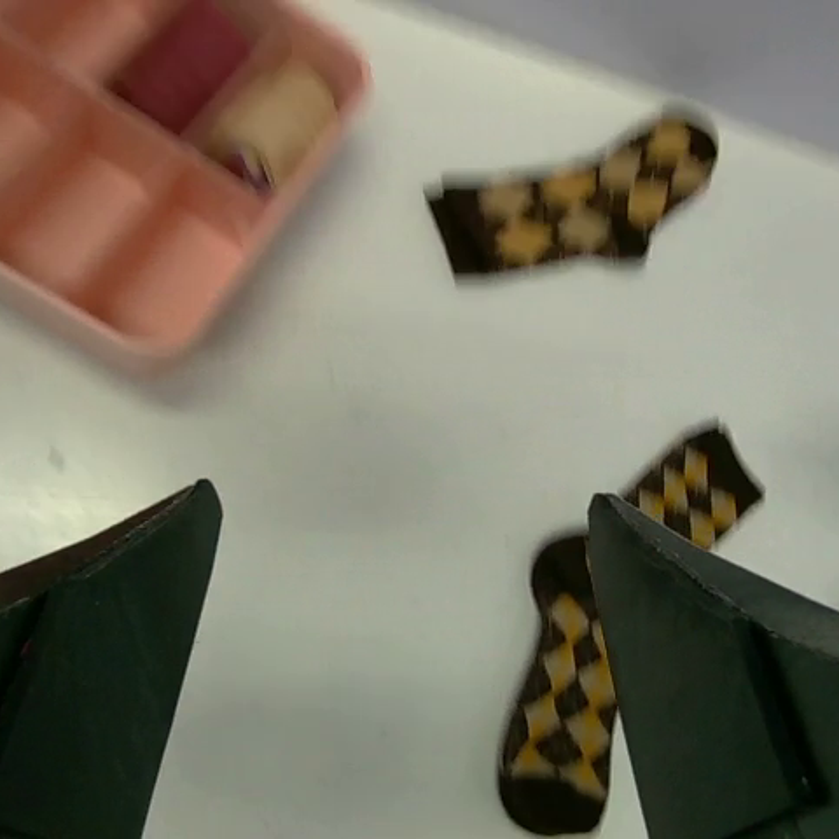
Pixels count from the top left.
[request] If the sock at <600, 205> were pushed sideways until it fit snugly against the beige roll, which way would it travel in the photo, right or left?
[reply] left
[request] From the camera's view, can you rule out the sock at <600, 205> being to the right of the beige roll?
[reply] no
